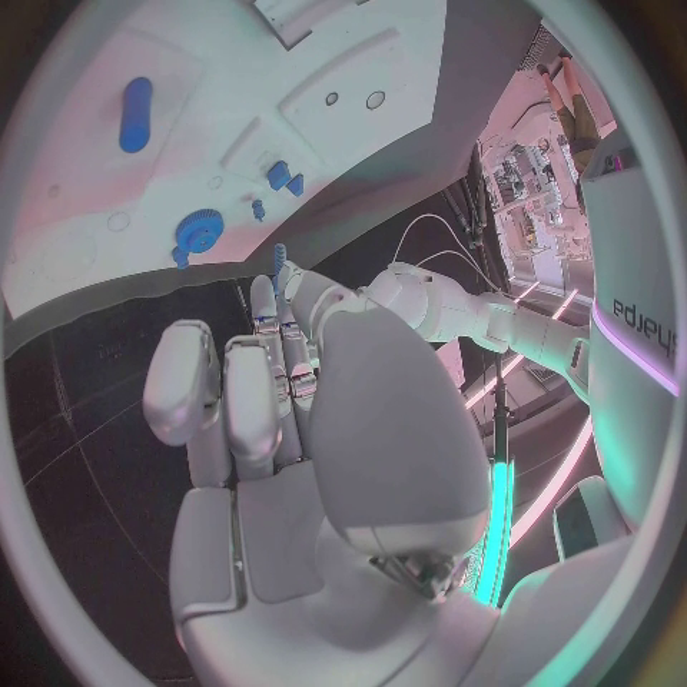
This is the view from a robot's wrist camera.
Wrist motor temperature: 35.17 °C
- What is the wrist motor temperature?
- 35.17 °C
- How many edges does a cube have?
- A cube has 12 edges.
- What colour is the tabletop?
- White, with a pinkish tint
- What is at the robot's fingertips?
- A small ribbed blue piece
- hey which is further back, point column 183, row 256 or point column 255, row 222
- Point column 255, row 222
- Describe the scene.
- A pale robotic hand fills the foreground, with a robot arm and body to the right. Several blue parts, including a cylinder and a toothed wheel, sit on a light table. Glowing strips and a cluttered, brightly lit area are visible in the background.
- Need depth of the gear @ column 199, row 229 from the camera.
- 17.7cm
